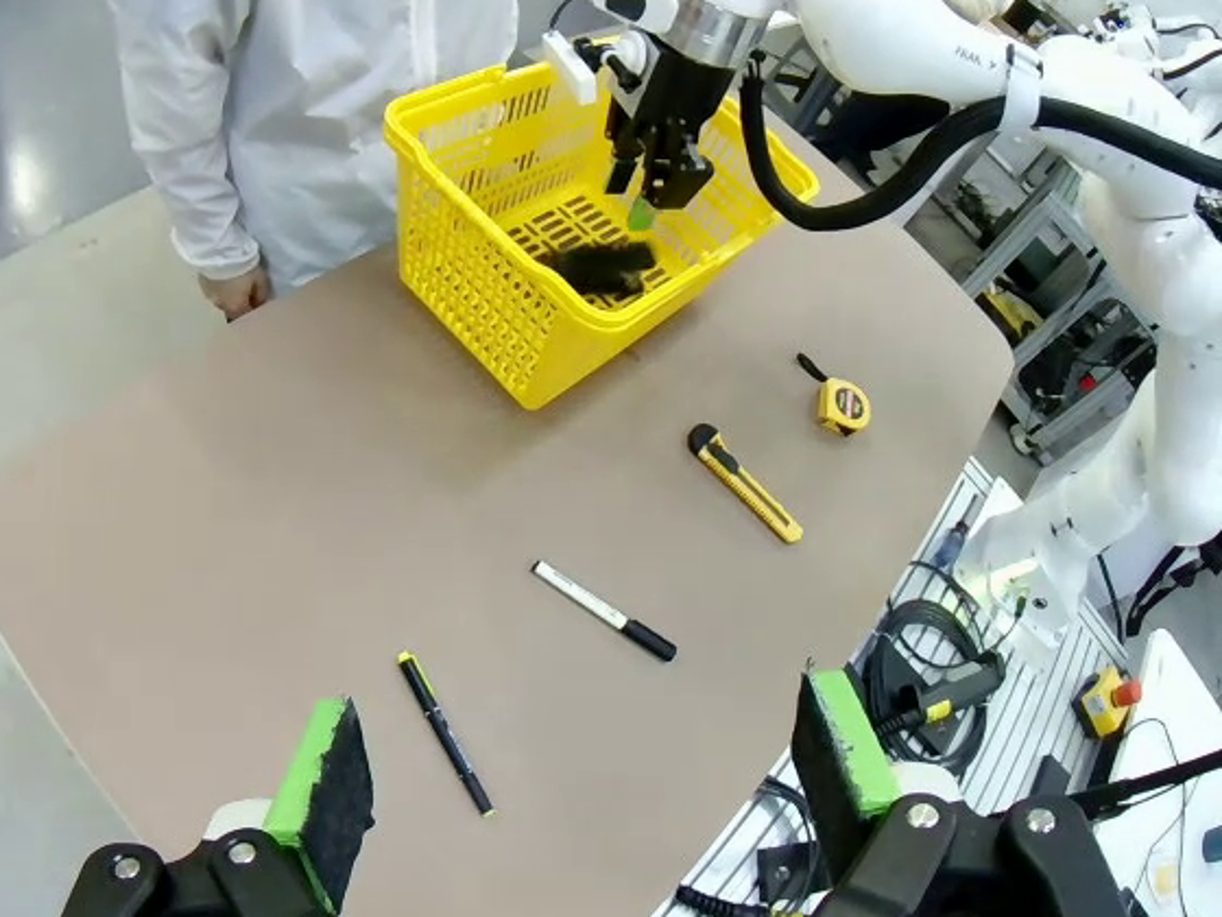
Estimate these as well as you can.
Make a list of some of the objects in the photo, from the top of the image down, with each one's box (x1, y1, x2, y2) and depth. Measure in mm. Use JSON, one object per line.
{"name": "yellow plastic basket", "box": [386, 63, 779, 408], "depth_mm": 734}
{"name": "black brush", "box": [541, 242, 657, 297], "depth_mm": 754}
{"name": "yellow tape measure", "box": [796, 354, 871, 437], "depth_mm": 802}
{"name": "yellow utility knife", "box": [687, 424, 803, 544], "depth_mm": 736}
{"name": "black pen", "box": [532, 561, 676, 662], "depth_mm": 627}
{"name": "black pen", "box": [397, 651, 495, 817], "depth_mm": 566}

